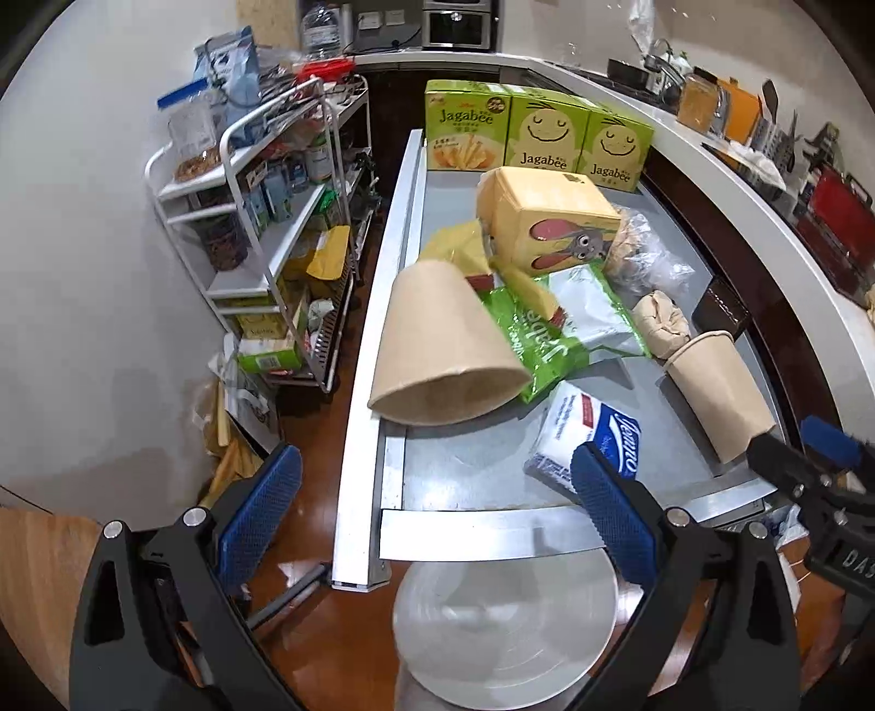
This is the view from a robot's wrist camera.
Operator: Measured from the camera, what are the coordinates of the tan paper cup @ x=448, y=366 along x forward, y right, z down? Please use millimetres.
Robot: (158, 7, 4)
